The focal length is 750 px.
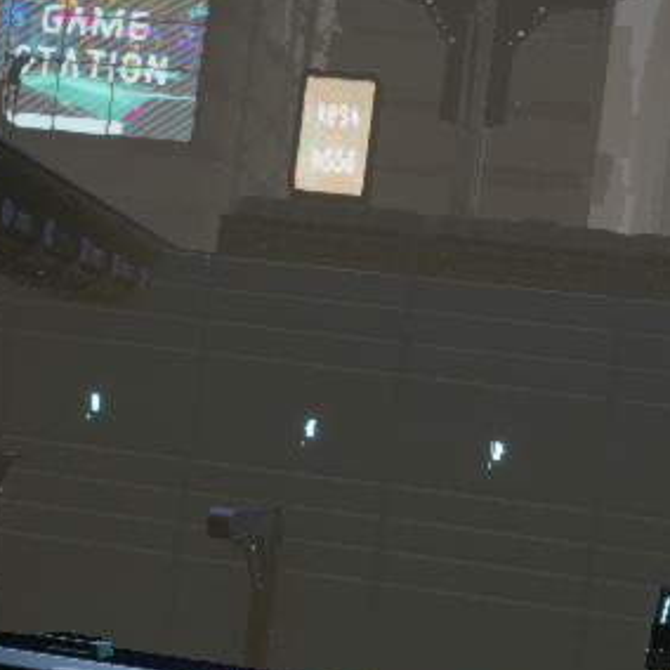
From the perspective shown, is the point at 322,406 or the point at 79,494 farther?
the point at 79,494

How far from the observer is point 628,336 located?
66.1 feet

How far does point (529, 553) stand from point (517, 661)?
3144mm

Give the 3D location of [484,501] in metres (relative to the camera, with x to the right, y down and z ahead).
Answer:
(4.21, 4.67, 20.44)

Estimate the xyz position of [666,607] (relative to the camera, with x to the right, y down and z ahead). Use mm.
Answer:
(3747, 3069, 7676)

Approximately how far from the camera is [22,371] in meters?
25.4

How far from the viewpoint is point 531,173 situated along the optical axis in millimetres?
34128

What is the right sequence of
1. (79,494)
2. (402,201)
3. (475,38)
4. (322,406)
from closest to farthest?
1. (322,406)
2. (79,494)
3. (475,38)
4. (402,201)

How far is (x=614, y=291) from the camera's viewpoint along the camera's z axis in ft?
68.6

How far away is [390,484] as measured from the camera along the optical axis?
856 inches

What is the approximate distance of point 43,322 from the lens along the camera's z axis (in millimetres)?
25247

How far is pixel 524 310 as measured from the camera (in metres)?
21.1

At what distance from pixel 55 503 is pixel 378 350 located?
10.9 m

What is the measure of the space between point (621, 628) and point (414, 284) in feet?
37.7

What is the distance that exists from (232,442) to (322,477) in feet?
9.68

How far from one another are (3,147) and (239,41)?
2489 centimetres

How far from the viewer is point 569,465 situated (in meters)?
20.1

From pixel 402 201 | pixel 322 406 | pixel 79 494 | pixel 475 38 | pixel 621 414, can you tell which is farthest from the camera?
pixel 402 201

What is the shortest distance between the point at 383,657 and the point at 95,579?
355 inches

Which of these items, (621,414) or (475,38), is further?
(475,38)

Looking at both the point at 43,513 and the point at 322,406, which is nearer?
the point at 322,406

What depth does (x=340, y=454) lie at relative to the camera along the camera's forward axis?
22.1 m

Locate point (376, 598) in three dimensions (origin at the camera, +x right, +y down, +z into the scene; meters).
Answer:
(1.17, 7.54, 20.89)
